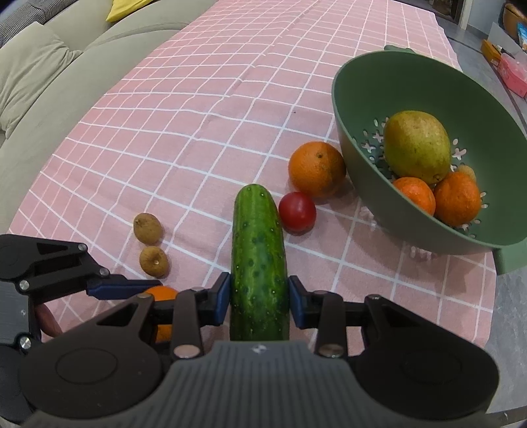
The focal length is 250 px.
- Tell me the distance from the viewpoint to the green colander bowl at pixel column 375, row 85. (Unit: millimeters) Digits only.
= 189
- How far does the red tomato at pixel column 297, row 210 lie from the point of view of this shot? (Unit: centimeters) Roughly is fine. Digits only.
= 18
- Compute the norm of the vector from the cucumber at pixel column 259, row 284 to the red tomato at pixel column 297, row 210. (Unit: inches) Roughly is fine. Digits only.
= 3
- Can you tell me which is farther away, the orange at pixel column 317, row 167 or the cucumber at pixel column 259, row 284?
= orange
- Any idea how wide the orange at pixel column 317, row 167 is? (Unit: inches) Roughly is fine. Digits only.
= 2
